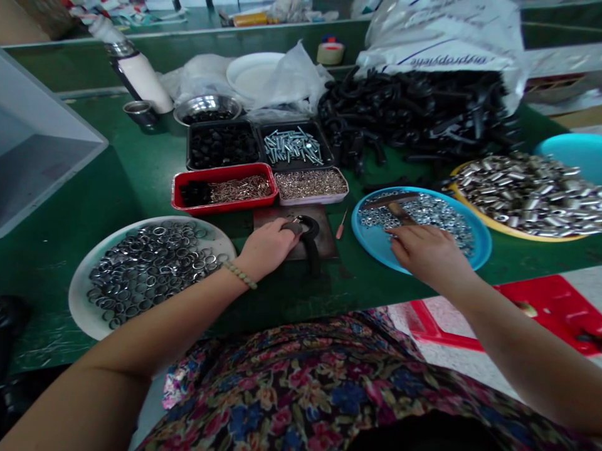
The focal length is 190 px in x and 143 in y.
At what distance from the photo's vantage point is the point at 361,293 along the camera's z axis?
0.35 metres

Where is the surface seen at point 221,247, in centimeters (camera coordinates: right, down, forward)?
(-15.7, 5.7, 36.0)

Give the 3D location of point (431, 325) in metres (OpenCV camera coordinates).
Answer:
(0.564, 0.579, 0.955)

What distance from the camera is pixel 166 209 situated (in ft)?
1.31

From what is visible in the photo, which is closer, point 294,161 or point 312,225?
point 312,225

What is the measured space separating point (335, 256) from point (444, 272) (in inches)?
6.07

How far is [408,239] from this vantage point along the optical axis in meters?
0.30

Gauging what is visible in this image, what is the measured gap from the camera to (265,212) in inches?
15.38

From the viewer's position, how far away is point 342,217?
0.44 m

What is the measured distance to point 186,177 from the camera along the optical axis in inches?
14.35

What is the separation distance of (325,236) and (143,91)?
2.561 ft

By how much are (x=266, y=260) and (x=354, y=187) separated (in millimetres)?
326

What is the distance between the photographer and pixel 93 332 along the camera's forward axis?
254 mm

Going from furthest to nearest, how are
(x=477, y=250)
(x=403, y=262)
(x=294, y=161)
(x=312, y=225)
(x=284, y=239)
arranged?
(x=294, y=161) → (x=477, y=250) → (x=312, y=225) → (x=403, y=262) → (x=284, y=239)

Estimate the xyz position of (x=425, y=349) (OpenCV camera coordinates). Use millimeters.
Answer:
(599, 805, 1066)

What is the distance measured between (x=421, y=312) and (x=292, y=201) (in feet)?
3.21

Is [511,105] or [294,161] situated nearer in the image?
[294,161]

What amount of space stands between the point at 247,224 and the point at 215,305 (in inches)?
8.27

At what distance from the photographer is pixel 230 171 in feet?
1.26

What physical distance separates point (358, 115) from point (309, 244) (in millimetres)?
486

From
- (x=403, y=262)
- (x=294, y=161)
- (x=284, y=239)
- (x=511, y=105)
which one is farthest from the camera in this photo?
(x=511, y=105)

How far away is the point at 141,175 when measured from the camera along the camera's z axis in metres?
0.43
